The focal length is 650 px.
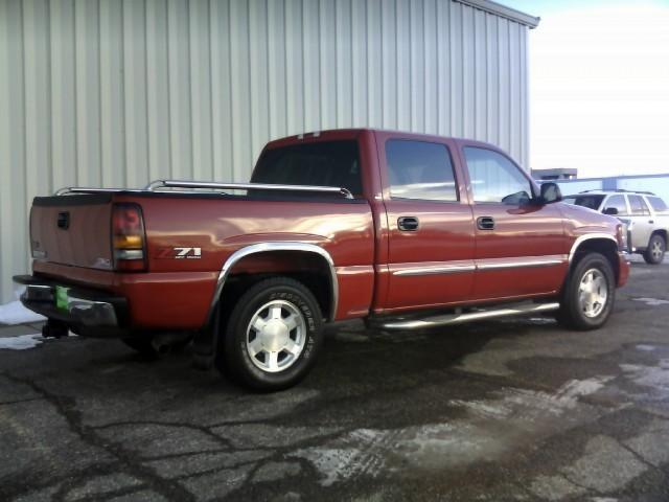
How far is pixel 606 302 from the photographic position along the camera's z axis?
6.80 meters

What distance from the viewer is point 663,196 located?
24422 millimetres

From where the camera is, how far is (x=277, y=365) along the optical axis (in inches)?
175

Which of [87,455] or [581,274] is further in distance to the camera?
[581,274]

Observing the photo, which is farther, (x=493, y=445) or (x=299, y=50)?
(x=299, y=50)

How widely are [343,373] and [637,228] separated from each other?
1213cm

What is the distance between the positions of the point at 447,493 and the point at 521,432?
36.8 inches

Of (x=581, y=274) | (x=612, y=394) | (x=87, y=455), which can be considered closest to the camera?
(x=87, y=455)

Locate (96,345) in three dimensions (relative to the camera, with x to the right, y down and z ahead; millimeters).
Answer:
(-2230, 887, 6102)

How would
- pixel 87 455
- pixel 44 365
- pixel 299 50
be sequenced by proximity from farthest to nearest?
1. pixel 299 50
2. pixel 44 365
3. pixel 87 455

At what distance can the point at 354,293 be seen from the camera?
4703mm

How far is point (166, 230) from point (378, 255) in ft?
5.35

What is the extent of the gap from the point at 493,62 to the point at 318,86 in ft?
14.6

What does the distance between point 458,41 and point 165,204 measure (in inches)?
390

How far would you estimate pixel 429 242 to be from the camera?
5.08 m

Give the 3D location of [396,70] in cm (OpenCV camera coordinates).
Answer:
(110, -319, 1152)

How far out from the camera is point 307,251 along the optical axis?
4422 mm

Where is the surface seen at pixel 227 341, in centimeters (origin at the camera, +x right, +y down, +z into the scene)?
(-69, 58, 418)

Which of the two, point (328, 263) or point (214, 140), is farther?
point (214, 140)

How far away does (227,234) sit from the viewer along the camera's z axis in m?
4.06

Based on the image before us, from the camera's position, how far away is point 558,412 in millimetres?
4082

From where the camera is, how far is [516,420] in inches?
155

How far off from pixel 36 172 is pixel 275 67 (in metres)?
3.82
